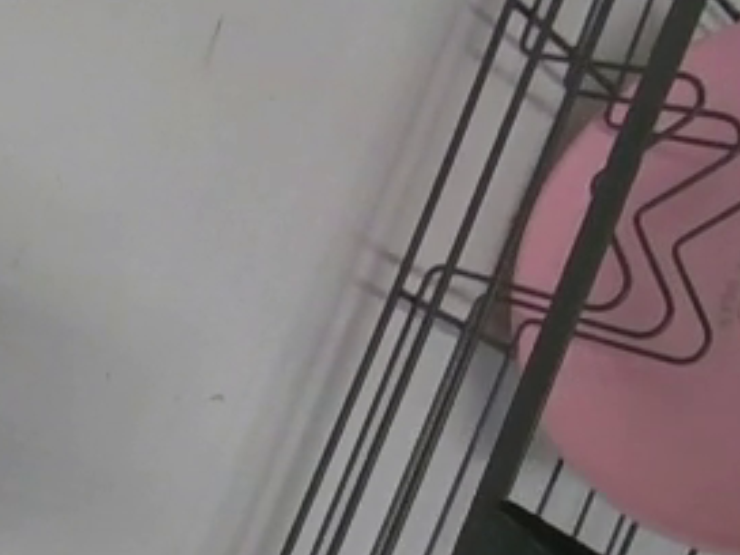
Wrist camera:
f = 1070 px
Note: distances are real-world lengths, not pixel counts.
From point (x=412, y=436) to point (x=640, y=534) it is 18.9 centimeters.
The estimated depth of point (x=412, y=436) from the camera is 42.9 centimeters.
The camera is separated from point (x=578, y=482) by 51.2 centimeters.
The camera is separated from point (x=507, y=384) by 46.4 centimeters.
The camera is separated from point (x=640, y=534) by 55.7 centimeters.
